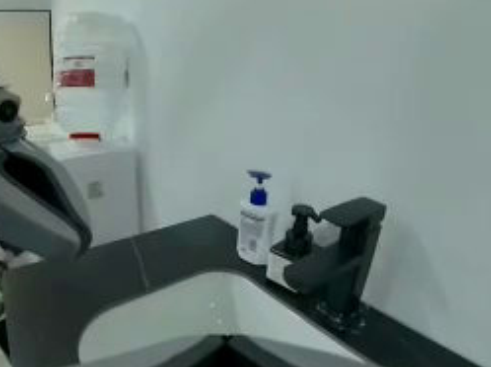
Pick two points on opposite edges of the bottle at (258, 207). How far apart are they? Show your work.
Real size: about 16.4 cm
Edges: (253, 262), (262, 172)
Apparent size = sqrt((262 - 253)^2 + (262 - 172)^2) = 90 px
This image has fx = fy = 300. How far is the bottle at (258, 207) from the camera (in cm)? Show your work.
Distance = focal length * real size / apparent size = 300 * 16.4 / 90 = 54.7 cm
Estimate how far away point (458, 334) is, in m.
0.32
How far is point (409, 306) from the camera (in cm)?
37.7
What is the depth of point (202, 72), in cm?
66.4
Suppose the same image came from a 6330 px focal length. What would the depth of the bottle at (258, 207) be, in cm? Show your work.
Distance = focal length * real size / apparent size = 6330 * 16.4 / 90 = 1153.5 cm
